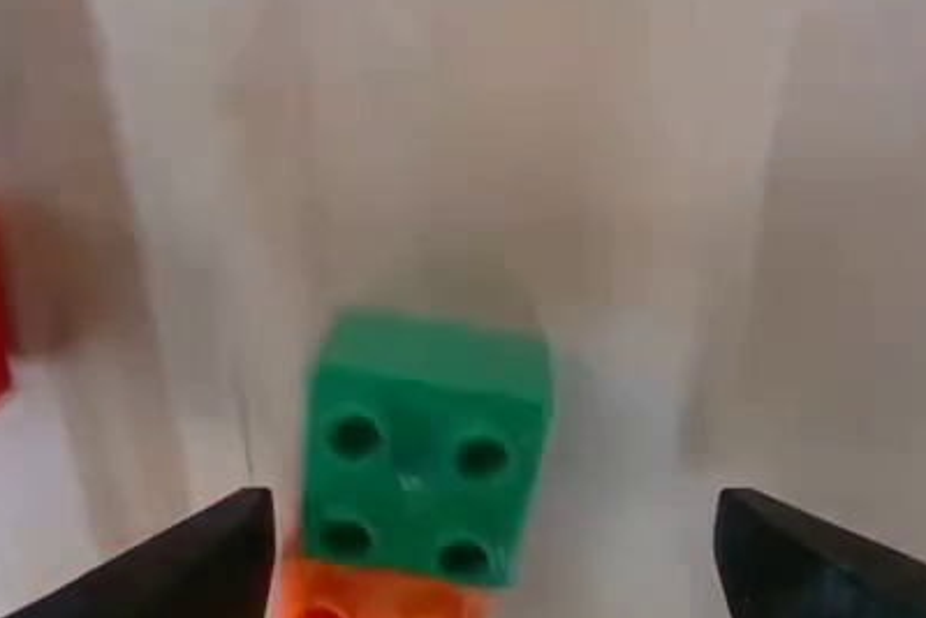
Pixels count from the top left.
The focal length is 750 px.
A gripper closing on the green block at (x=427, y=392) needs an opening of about 3.0 centimetres.
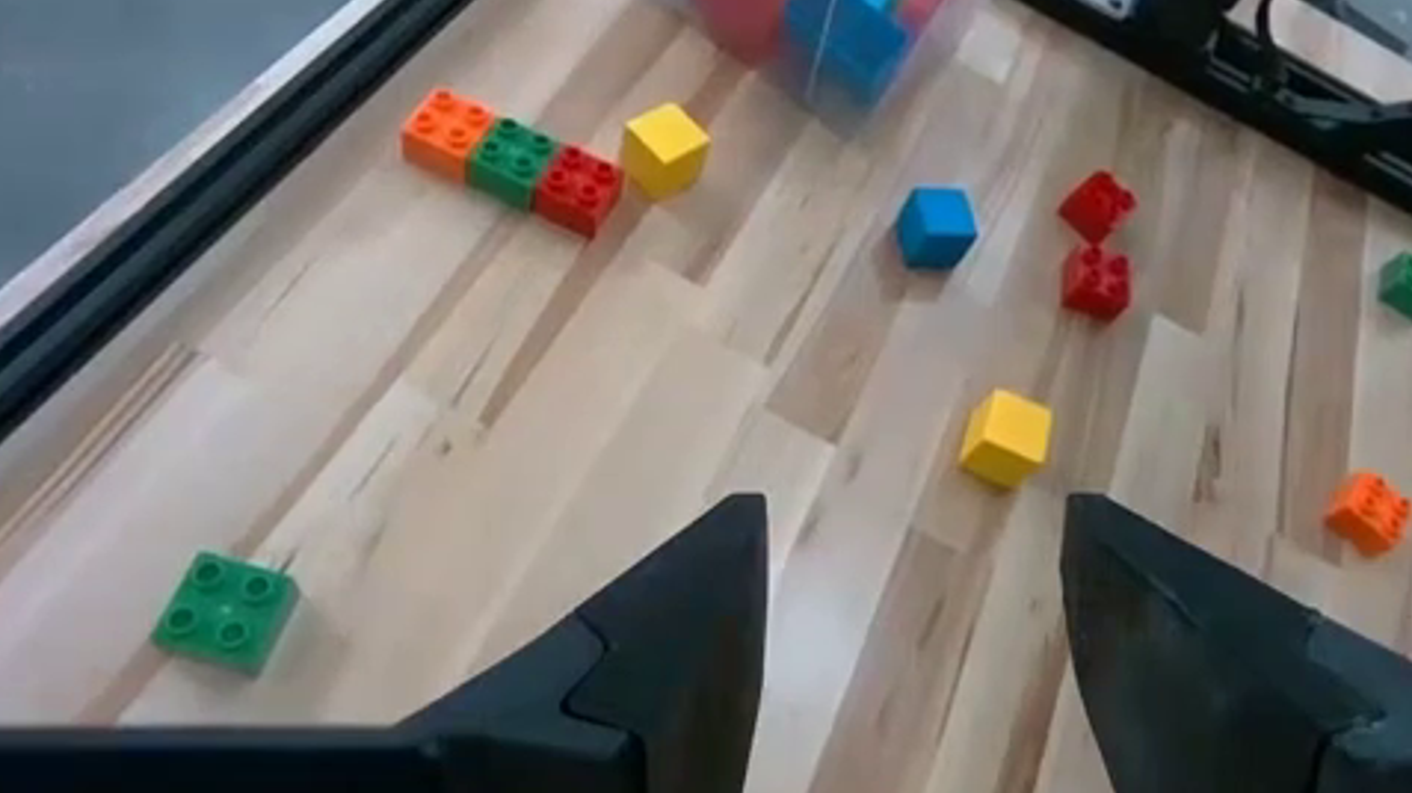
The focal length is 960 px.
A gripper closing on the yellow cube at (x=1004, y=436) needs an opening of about 3.6 centimetres.
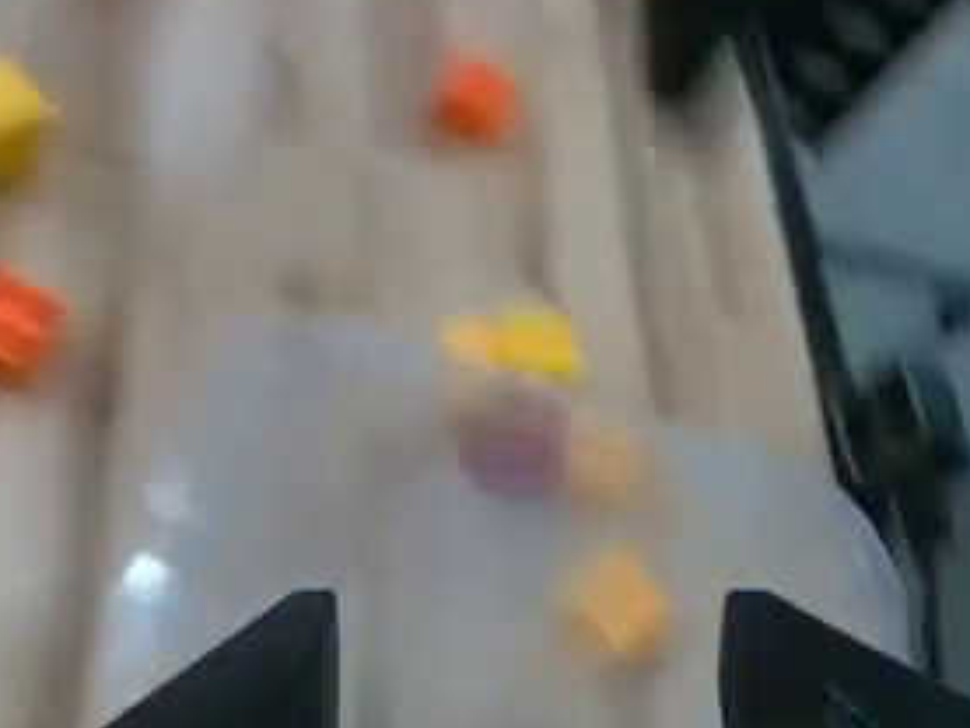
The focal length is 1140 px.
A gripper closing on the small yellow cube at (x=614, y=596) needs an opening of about 3.2 centimetres.
